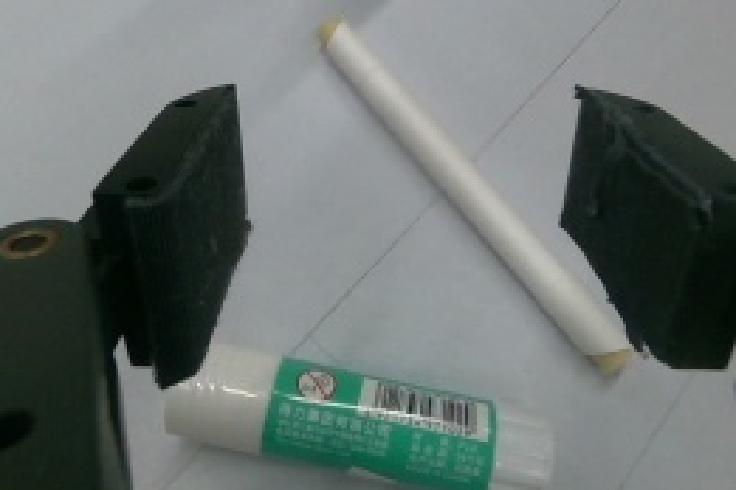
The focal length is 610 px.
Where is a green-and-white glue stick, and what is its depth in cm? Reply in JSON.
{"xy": [362, 426], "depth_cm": 15.0}
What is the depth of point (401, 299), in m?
0.188
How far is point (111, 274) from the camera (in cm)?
7.8
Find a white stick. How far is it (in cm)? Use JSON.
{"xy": [458, 192], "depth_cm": 19.4}
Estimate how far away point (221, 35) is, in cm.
22.7
